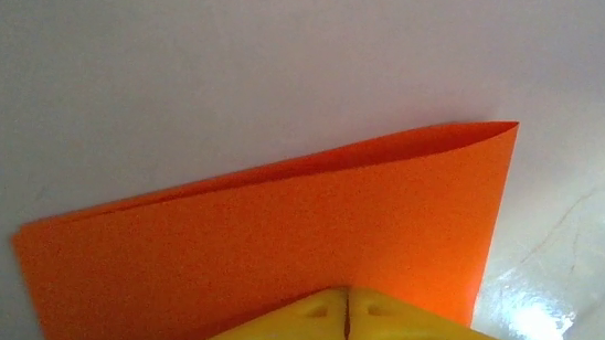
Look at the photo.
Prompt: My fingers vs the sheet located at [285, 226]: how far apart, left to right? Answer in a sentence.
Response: The sideways correction needed to align the end effector with the sheet located at [285, 226] is 1.2 cm left.

